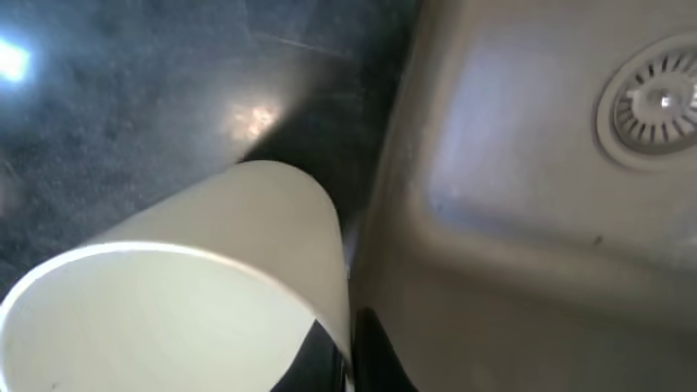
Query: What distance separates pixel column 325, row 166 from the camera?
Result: Roughly 5.7 inches
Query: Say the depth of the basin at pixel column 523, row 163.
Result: Roughly 5.5 inches
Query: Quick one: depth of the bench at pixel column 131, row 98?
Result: Roughly 5.6 inches
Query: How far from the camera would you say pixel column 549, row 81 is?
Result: Roughly 4.9 inches
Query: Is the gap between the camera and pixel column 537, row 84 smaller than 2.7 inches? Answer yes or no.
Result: No
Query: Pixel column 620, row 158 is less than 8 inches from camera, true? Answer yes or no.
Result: Yes
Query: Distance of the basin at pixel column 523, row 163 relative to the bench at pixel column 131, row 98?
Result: Roughly 6.2 inches
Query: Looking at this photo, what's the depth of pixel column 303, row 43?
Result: Roughly 4.9 inches
